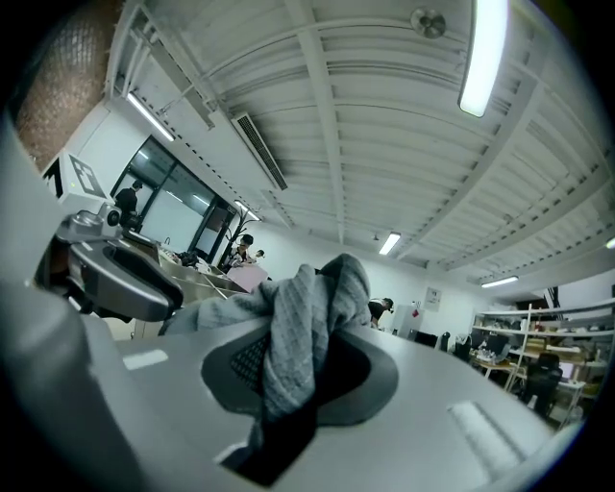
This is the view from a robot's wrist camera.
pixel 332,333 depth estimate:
8 cm.
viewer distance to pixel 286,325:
8 cm.
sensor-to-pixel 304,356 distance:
7 cm.
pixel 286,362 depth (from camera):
7 cm.
